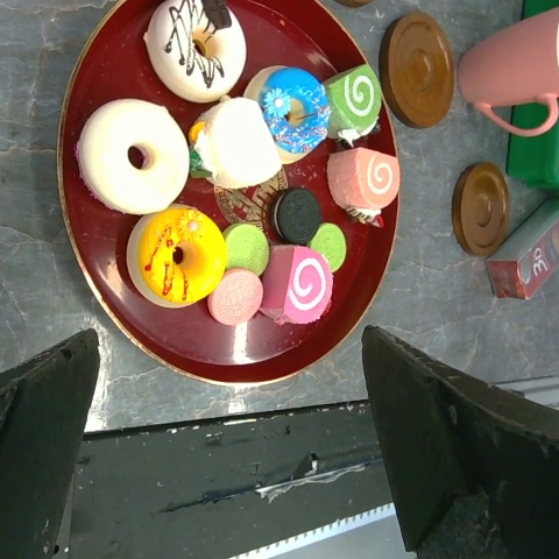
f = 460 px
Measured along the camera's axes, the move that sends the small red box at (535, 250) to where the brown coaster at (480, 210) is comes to 7.9 cm left, 4.7 cm up and 1.9 cm back.
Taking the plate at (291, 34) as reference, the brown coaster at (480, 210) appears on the right side in the photo.
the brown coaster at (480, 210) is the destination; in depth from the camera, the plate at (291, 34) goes farther
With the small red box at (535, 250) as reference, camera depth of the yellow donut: closer.
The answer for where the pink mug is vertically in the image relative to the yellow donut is up.
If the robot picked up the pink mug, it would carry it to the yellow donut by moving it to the left in the frame.
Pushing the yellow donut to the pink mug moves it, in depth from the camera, farther
